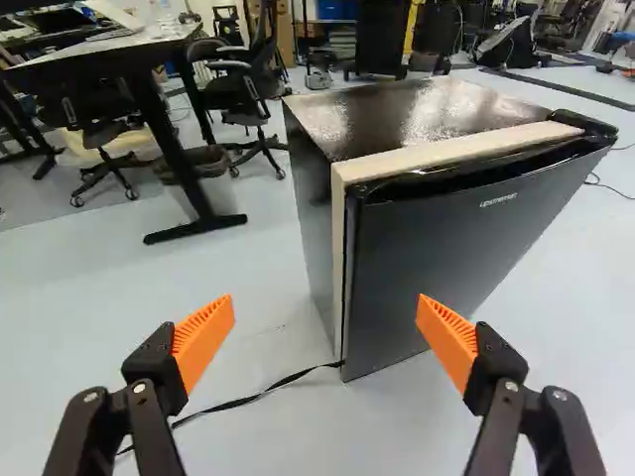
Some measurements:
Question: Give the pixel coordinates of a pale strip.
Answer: (x=437, y=155)

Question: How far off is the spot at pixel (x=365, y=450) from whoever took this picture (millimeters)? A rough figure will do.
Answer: 705 mm

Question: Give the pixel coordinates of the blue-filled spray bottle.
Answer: not visible

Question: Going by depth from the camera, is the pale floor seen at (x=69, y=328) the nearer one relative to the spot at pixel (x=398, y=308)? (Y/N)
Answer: N

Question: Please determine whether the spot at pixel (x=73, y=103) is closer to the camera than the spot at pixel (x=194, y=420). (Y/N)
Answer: N

